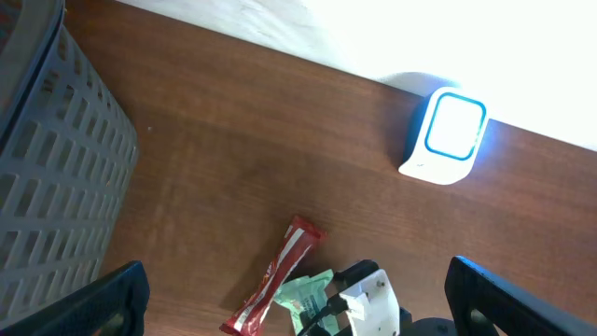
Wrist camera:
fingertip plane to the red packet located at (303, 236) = 28.3 cm
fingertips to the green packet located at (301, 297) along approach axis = 20.5 cm
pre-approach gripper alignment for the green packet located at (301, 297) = right by 0.3 cm; down by 24.5 cm
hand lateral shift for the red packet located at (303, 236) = right by 0.6 cm
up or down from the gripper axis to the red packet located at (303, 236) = down
